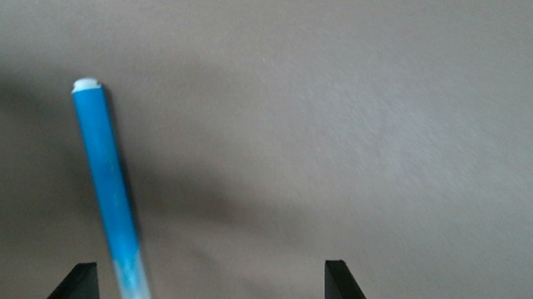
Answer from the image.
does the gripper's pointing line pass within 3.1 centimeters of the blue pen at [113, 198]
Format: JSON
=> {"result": false}
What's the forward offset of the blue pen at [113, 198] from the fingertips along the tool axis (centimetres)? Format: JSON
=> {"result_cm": 4.1}
